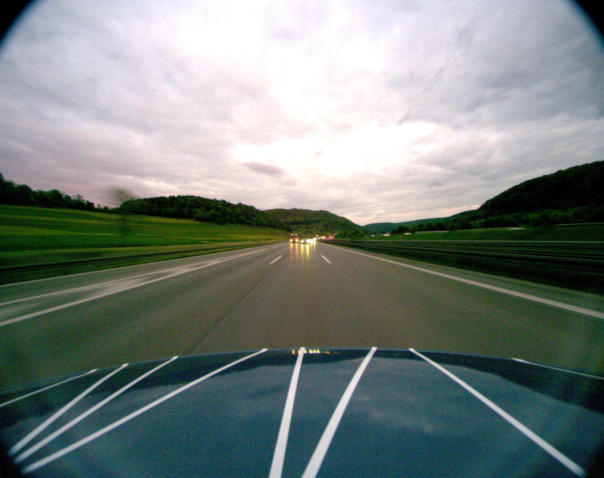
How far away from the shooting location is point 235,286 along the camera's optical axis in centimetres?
773

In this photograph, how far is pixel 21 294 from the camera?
25.1 ft

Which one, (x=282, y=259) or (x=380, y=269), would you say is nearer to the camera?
(x=380, y=269)

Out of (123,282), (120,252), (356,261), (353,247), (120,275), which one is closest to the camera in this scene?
(123,282)

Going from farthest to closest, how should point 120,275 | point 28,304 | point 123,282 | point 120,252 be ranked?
point 120,252, point 120,275, point 123,282, point 28,304

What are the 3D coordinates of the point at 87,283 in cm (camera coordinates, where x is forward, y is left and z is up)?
(923, 940, -183)

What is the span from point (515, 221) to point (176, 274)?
107959mm

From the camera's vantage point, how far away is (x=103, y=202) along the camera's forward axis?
31935 mm

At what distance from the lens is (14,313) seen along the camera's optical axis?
212 inches

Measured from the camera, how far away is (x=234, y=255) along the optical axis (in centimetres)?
2215

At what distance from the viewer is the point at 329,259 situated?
16.4 m

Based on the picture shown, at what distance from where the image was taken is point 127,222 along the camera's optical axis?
32.6m

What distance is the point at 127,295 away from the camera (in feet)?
22.2

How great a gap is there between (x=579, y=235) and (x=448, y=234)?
20862 mm

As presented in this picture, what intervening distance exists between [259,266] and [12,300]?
8.96 meters

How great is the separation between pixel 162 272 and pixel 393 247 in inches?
667

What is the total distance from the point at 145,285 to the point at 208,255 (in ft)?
50.7

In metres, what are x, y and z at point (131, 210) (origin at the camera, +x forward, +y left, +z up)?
(35.29, 28.56, 5.06)

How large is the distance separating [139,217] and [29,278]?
23782mm

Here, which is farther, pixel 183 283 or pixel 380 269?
pixel 380 269

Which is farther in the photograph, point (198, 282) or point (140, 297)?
point (198, 282)

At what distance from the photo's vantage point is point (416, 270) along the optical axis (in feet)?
33.9

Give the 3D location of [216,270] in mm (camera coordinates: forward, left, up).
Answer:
(11598, 4757, -1600)
